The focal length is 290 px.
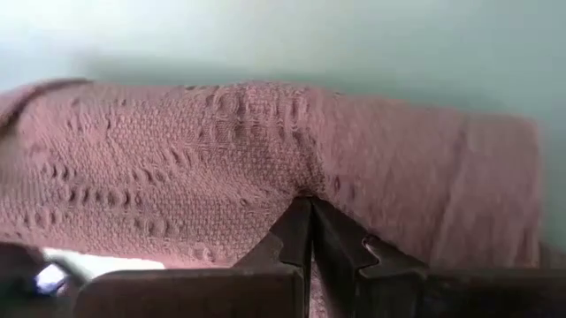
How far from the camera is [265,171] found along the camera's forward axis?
0.098 m

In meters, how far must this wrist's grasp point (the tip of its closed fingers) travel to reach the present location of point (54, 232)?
0.104

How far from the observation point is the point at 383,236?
0.093 m

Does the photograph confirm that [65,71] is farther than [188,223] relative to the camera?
Yes

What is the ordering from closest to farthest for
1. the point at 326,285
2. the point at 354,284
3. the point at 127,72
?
the point at 354,284 < the point at 326,285 < the point at 127,72

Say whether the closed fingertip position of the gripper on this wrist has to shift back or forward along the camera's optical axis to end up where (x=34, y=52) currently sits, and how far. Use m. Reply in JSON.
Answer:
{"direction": "forward", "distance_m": 0.042}

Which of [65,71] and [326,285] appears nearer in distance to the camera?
[326,285]

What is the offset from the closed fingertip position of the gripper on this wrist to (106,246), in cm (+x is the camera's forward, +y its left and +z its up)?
(0.3, 8.1, -1.4)

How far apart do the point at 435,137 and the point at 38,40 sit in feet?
0.619

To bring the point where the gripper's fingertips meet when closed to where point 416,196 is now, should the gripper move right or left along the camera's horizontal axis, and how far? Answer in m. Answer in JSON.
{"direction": "right", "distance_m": 0.030}

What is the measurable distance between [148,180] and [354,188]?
0.248 feet

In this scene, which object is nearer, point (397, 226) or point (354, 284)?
point (354, 284)

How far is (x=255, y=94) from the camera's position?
0.093 m

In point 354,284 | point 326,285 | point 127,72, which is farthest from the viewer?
point 127,72

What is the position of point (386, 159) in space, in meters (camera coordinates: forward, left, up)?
(0.089, -0.031, 0.001)

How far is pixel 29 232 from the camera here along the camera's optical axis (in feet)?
0.380

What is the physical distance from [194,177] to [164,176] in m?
0.012

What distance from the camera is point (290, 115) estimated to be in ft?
0.299

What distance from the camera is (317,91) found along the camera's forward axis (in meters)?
0.090

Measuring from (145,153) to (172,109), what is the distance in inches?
0.76

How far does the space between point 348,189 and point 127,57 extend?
0.106 meters

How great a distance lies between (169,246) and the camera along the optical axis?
108 millimetres

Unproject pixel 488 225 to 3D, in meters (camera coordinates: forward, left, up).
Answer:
(0.083, -0.059, -0.019)

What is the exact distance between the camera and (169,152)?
10.2cm

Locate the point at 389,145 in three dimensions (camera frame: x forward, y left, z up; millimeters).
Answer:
(88, -32, 5)

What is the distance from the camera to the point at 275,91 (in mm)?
92
